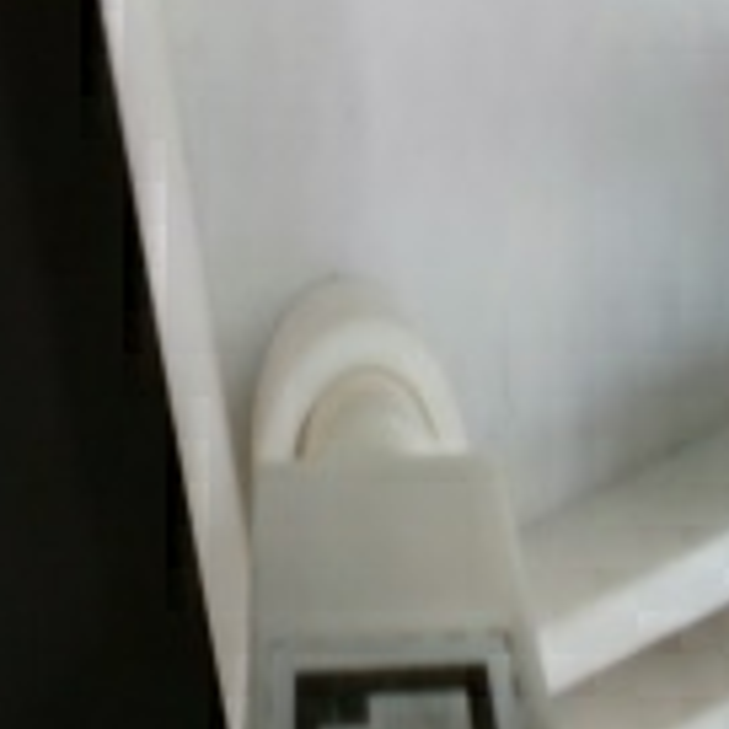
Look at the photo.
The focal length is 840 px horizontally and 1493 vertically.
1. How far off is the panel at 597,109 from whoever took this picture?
About 15.2 centimetres.
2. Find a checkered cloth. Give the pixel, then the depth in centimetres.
Checkered cloth not visible.
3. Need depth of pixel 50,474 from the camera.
About 14.5 centimetres.
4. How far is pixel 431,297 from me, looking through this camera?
About 15.1 centimetres.
